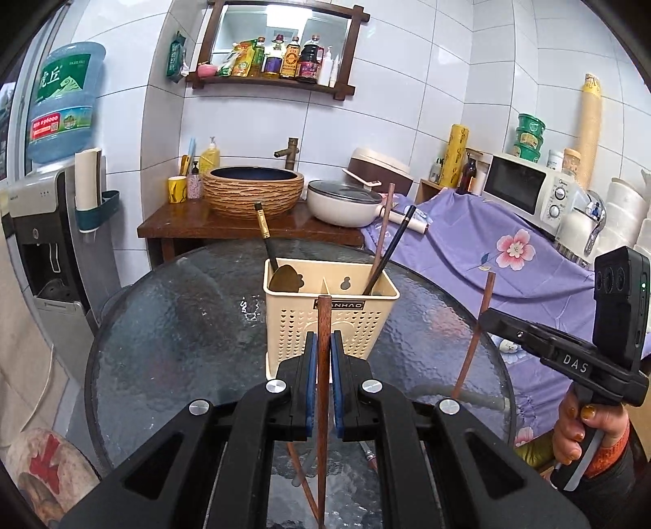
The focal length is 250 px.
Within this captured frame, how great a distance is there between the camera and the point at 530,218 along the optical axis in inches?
28.32

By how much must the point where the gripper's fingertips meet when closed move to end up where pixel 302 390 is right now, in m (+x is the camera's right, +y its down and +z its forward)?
(-0.008, 0.007, -0.047)

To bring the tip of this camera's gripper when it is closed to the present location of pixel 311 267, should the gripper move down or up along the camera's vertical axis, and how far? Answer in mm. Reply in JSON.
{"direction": "up", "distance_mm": 42}

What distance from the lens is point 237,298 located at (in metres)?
0.458

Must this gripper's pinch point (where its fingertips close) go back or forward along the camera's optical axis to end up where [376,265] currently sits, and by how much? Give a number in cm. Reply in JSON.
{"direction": "forward", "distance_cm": 17.8}

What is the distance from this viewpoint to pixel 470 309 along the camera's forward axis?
72.5cm

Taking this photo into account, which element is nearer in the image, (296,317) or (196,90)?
(296,317)

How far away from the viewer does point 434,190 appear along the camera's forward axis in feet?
3.985

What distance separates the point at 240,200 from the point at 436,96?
120.5cm

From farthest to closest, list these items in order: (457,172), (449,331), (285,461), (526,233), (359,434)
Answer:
(457,172), (526,233), (449,331), (285,461), (359,434)

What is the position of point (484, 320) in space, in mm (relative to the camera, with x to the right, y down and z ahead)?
(131, 38, 172)

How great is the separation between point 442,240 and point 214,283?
0.772 metres

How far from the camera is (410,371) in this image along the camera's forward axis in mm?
366

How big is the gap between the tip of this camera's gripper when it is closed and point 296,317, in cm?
12.3

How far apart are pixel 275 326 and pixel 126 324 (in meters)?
0.303

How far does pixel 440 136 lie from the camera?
116.5 cm

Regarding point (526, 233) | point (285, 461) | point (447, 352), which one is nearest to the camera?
point (285, 461)

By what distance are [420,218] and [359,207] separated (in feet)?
0.764

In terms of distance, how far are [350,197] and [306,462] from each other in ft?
2.448

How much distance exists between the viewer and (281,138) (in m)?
1.032

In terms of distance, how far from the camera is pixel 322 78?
843 mm

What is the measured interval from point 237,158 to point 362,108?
2.141 feet

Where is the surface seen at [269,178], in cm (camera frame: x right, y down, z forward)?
(-24.1, -41.4, 101.0)

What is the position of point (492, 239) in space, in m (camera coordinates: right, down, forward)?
(0.647, -0.135, 0.806)

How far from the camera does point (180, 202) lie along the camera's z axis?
904 mm
